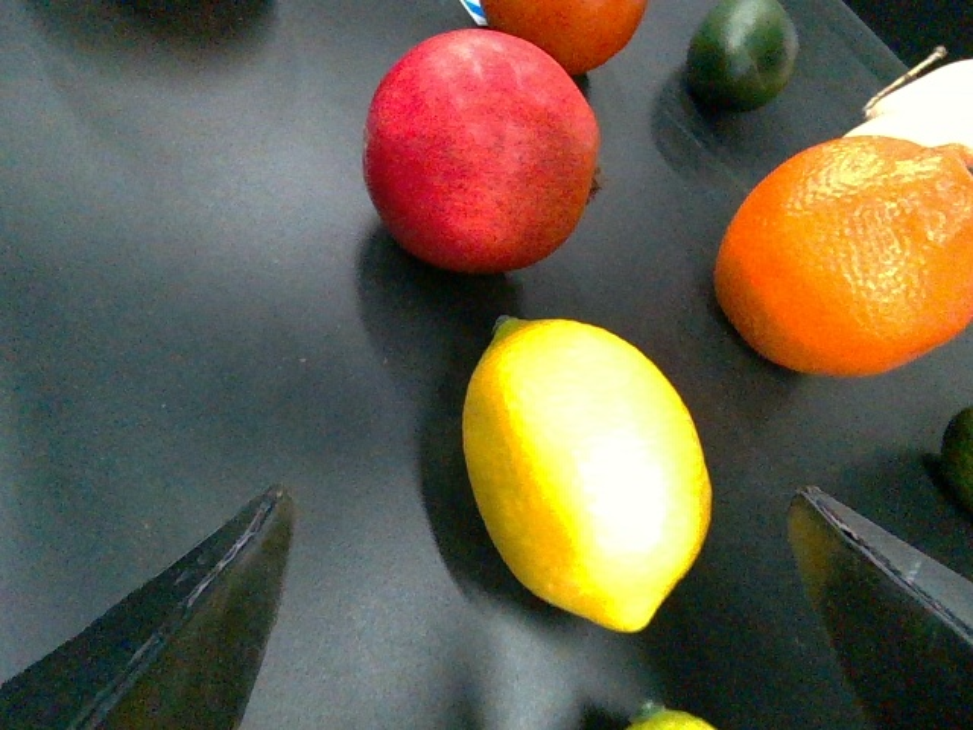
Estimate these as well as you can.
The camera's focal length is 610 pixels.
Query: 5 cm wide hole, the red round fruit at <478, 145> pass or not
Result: no
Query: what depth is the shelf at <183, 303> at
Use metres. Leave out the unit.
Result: 0.182
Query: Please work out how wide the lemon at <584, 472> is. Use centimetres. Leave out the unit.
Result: 7.0
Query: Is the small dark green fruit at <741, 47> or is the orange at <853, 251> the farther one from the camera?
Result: small dark green fruit
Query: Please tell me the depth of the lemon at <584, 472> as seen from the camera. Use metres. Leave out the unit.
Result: 0.140
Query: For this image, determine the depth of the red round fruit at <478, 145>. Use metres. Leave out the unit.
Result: 0.166
